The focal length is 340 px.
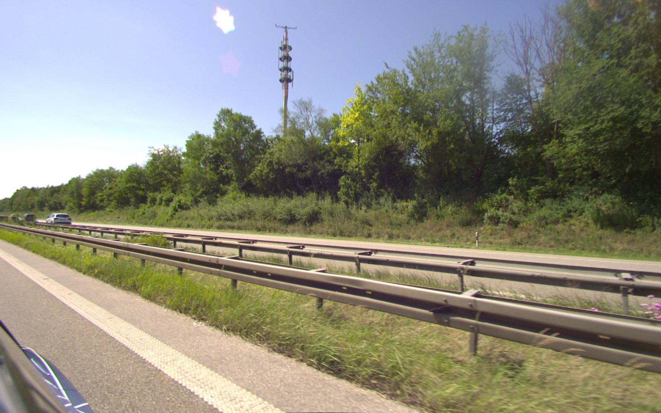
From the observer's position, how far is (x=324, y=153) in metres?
40.3

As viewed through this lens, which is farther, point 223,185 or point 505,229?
point 223,185

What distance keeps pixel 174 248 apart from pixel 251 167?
3991cm

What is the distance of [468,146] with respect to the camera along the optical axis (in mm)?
28904

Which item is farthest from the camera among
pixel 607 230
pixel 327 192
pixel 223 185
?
pixel 223 185

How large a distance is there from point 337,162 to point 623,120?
26.3m

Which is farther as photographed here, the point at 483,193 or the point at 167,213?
the point at 167,213

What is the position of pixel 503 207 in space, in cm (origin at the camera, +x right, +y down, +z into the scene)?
(1330, 11, 2560)

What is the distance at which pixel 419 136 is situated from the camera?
27.2 meters

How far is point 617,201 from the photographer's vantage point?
21804mm

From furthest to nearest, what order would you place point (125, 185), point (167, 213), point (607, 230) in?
point (125, 185)
point (167, 213)
point (607, 230)

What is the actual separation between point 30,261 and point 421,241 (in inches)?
910

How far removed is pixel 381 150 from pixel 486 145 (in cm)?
881

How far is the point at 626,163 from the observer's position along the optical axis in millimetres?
22243

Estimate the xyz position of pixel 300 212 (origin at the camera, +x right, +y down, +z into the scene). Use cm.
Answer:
(-273, 73, 3684)

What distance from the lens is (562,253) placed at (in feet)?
61.0

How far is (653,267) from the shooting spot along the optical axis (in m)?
13.0

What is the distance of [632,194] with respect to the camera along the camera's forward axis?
70.9 feet

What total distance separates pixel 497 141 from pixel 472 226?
7245mm

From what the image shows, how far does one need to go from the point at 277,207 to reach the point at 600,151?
30916 millimetres

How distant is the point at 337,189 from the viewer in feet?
129

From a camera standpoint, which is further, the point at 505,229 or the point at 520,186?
the point at 520,186

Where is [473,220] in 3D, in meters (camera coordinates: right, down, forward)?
(11.12, 1.12, 25.74)
